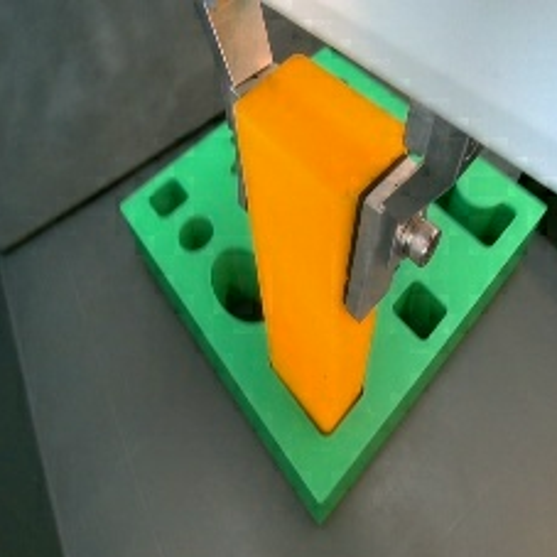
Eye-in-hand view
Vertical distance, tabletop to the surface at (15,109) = 6.3 cm
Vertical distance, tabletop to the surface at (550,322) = 0.0 cm
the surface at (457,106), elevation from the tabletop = 21.7 cm
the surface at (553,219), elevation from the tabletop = 1.6 cm
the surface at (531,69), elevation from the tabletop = 22.5 cm
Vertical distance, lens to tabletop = 26.2 cm
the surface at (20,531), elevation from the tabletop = 2.7 cm
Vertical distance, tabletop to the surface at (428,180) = 18.9 cm
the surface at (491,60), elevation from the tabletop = 22.5 cm
